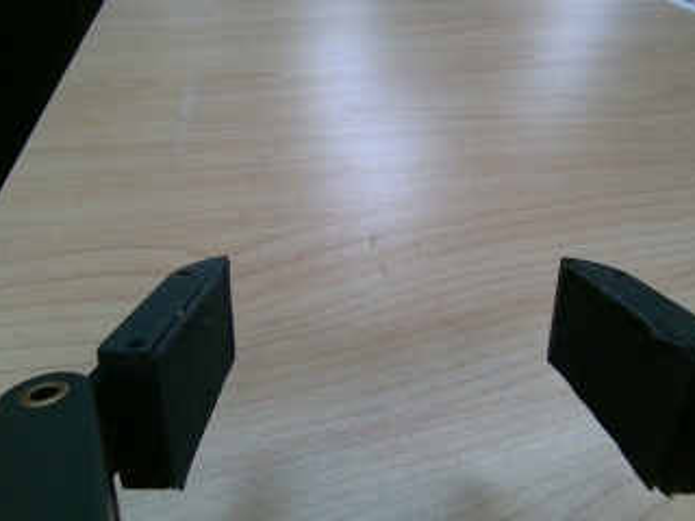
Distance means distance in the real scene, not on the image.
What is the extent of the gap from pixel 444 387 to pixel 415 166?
0.380ft

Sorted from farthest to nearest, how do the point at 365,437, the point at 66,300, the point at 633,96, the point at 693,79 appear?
1. the point at 693,79
2. the point at 633,96
3. the point at 66,300
4. the point at 365,437

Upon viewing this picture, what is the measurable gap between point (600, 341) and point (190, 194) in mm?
168

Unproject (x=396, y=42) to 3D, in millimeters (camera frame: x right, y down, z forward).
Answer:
(35, -154, 332)

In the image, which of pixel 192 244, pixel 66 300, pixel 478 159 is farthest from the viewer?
pixel 478 159

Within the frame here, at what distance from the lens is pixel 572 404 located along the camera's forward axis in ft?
0.443

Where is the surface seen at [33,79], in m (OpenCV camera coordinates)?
(-0.766, -0.443, 1.149)

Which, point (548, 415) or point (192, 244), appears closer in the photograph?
point (548, 415)

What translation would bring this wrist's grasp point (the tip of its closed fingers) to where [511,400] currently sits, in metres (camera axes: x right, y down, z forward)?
(0.037, 0.033, 0.022)

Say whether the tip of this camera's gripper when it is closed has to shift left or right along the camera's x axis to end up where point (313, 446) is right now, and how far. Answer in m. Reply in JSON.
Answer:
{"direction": "left", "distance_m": 0.020}

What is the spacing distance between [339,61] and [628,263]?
0.702ft

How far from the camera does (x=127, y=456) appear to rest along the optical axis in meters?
0.070

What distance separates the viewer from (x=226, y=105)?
0.259 m

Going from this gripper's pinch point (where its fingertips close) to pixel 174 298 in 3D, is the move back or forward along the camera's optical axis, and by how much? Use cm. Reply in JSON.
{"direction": "back", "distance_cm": 3.1}

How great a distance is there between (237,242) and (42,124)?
5.65 inches

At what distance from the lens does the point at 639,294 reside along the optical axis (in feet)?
0.267

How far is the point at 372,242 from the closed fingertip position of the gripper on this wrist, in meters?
0.071

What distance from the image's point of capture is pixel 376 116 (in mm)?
254

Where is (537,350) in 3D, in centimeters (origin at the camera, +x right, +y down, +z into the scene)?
(6.0, 2.8, 14.8)

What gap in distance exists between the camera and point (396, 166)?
0.220m

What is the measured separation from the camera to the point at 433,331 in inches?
6.01

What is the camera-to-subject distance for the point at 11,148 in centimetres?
117.3

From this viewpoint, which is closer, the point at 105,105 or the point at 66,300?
the point at 66,300

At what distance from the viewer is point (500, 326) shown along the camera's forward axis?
0.155 meters

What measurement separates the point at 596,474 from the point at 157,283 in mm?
145

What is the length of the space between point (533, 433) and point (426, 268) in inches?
2.62

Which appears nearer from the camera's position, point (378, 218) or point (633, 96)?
point (378, 218)
